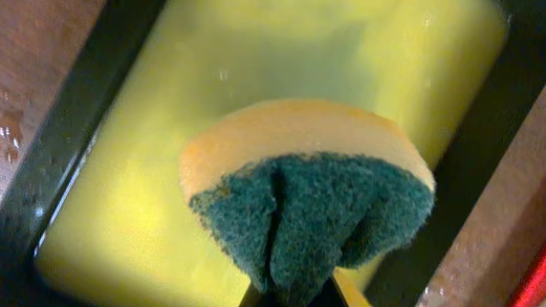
1. Give me the range from the camera to the surface at [222, 78]. Use inches. A rough figure will do. Write numbers in words.
seven inches
2. Can you tell how far the surface at [62, 258] is from the camera? Use inches. A rough figure will do. Write numbers in words.
eight inches
3. Which one is more in the foreground, the surface at [96, 38] or the surface at [289, 19]?
the surface at [96, 38]
4. If I'm looking through this camera, how far away is the surface at [63, 18]? Use inches. A rough figure will do. Write numbers in words.
seven inches
5. the surface at [434, 273] further than 5 inches from cam
yep
6. Work out how far the surface at [165, 52] is from the camera's viewpoint. Use inches. A rough figure will do. Write numbers in words.
seven inches
7. Not the pixel distance, the real one: how far is the surface at [434, 273] from the surface at [222, 78]? Use inches. A rough figure will do. Write numbers in words.
six inches
